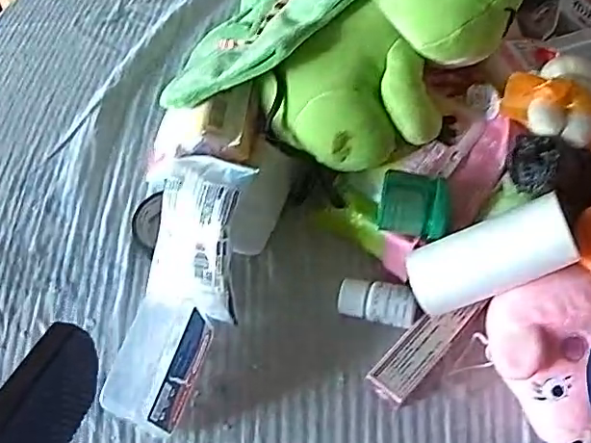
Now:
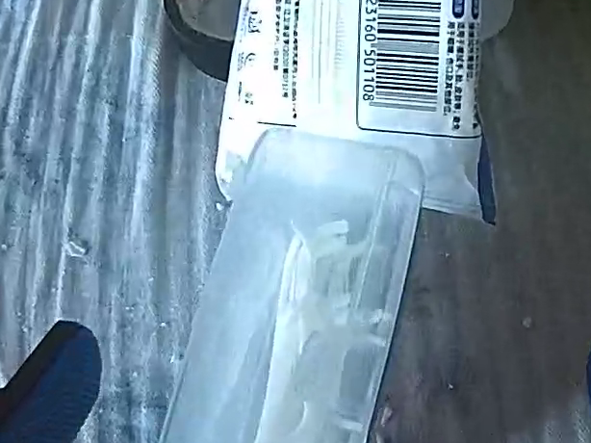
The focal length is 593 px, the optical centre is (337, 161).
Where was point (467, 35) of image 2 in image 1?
[221, 261]
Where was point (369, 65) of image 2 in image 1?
[192, 268]
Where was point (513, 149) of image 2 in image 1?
[263, 300]
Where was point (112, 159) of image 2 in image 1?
[107, 289]
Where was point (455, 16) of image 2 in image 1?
[217, 254]
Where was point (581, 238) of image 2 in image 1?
[285, 338]
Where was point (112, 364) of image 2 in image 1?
[100, 367]
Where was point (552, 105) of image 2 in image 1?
[286, 282]
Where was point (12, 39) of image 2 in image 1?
[65, 228]
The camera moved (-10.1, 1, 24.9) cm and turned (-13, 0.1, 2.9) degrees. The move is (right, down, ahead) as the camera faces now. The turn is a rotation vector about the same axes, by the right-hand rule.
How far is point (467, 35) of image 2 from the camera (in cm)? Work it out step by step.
Same point in image 1: (221, 261)
Lens distortion: small
Without the rotation = (221, 261) rotated by (13, -0.1, -2.9) degrees = (223, 131)
Disparity in x = 223 - 467 = -244 px
Pixels from centre = 223 - 337 = -114 px
Depth = (focal length * move right - pixels from centre * move ahead) / disparity = (593 * (-10.1) - (-114) * 24.9) / (-244) = (-5989.3 - (-2838.6)) / (-244) = -3150.7 / (-244) = 12.9 cm
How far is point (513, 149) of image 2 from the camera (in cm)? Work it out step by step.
Same point in image 1: (263, 300)
Lens distortion: small
Without the rotation = (263, 300) rotated by (13, -0.1, -2.9) degrees = (268, 167)
Disparity in x = 268 - 513 = -245 px
Pixels from centre = 268 - 337 = -69 px
Depth = (focal length * move right - pixels from centre * move ahead) / disparity = (593 * (-10.1) - (-69) * 24.9) / (-245) = (-5989.3 - (-1718.1)) / (-245) = -4271.2 / (-245) = 17.4 cm
